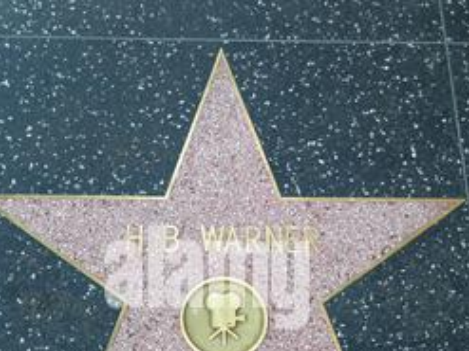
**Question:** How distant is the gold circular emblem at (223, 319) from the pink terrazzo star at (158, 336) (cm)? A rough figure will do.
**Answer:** 12 centimeters.

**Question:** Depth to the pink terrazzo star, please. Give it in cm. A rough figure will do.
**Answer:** 202 centimeters.

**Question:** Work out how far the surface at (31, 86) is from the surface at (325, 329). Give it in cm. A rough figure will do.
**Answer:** 73 centimeters.

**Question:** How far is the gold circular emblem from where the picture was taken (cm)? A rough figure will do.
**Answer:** 203 centimeters.

